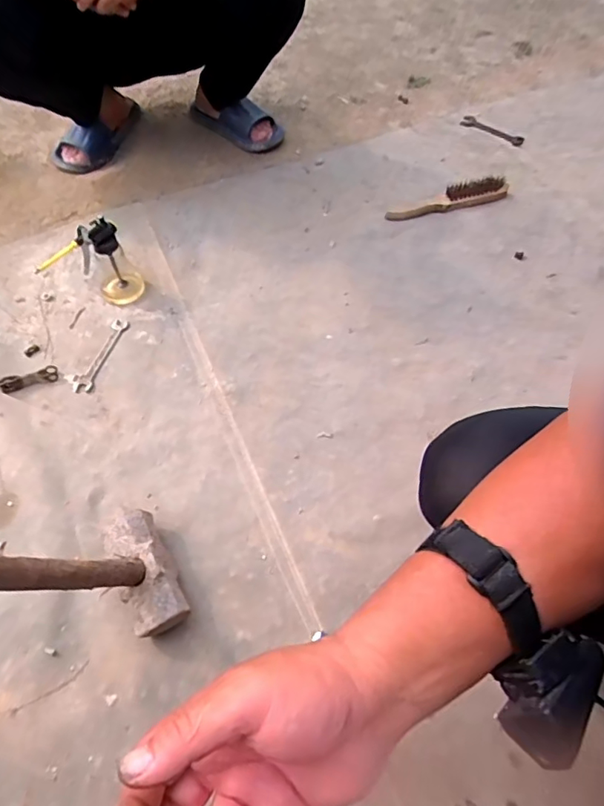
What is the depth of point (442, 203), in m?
1.018
